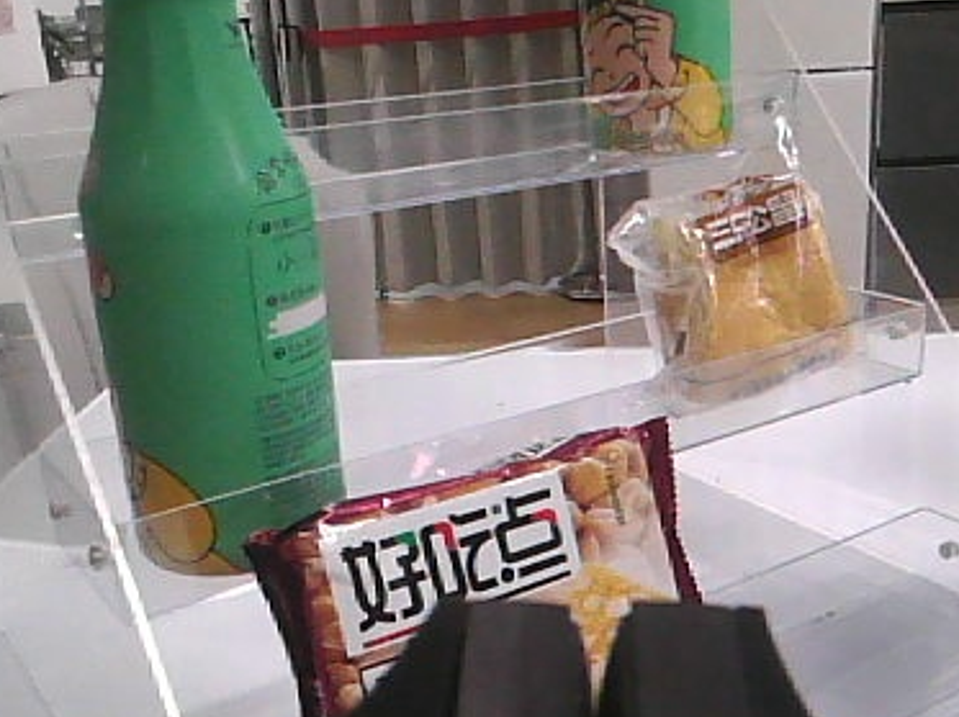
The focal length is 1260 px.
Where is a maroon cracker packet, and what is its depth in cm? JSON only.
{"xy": [497, 579], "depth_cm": 37.4}
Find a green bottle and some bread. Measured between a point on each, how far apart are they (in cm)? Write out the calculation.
Green bottle: at (204, 258), depth ~ 35.0 cm
Bread: at (746, 289), depth ~ 49.5 cm
Offset across the image ~ 16.7 cm
Depth offset = 49.5 - 35.0 = 14.5 cm
Distance = sqrt(offset across the image**2 + depth offset**2) = sqrt(16.7**2 + 14.5**2) = 22.1 cm
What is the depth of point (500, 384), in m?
0.878
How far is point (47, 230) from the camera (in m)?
0.414
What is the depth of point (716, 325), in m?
0.488
